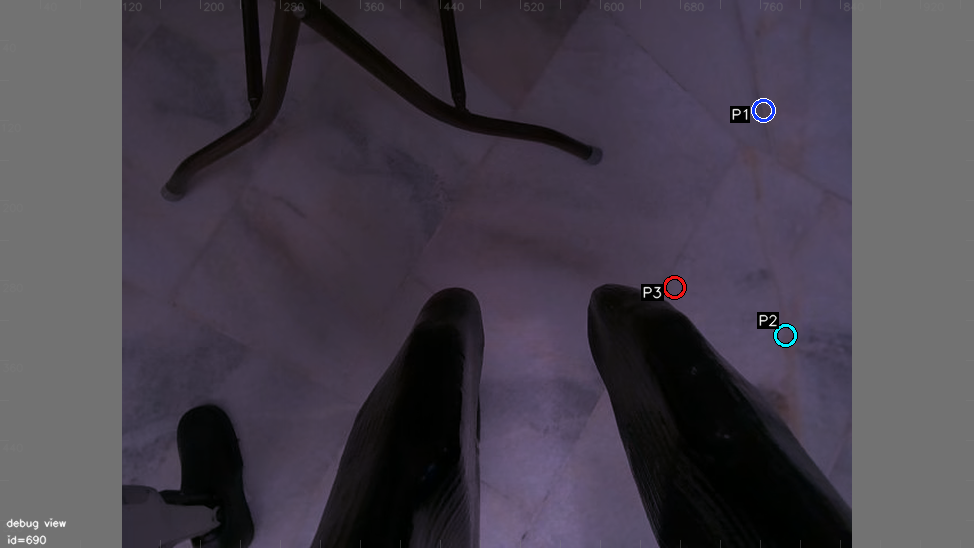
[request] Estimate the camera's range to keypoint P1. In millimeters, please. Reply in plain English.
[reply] It's about 754 mm away.
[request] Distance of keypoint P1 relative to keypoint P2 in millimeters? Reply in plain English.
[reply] Around 371 mm, point to point.
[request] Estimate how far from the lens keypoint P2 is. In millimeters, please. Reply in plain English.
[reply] Somewhere near 689 mm.
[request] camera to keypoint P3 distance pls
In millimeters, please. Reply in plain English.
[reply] Somewhere near 692 mm.
